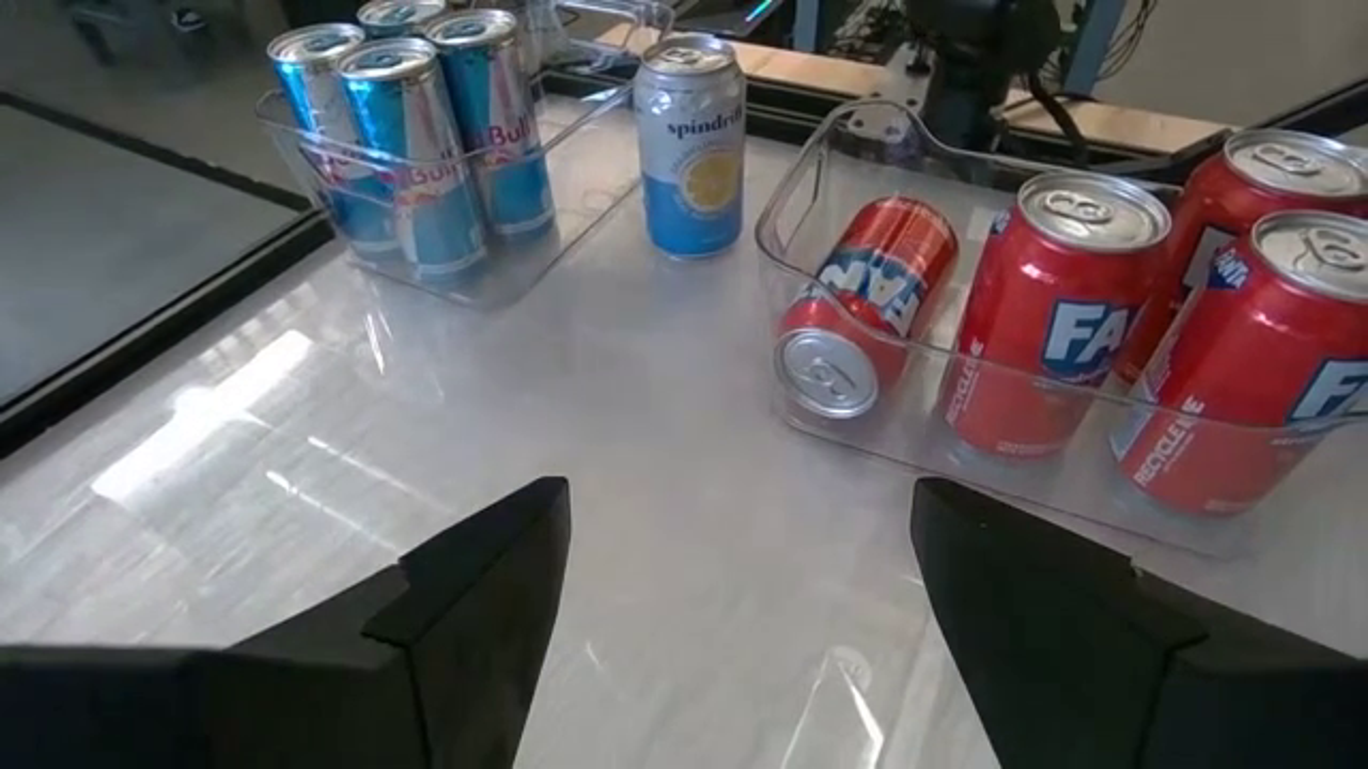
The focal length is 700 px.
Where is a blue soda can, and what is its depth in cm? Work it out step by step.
Location: (473, 35)
Endpoints: (463, 134), (532, 111)
Size in pixels = √((532 − 463)² + (134 − 111)²) = 73 px
True size ≈ 4.4 cm
Distance from the camera = focal length × true size ÷ size in pixels = 700 × 4.4 ÷ 73 = 42.2 cm
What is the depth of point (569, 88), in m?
0.65
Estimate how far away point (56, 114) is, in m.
2.94
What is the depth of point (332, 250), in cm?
48.3
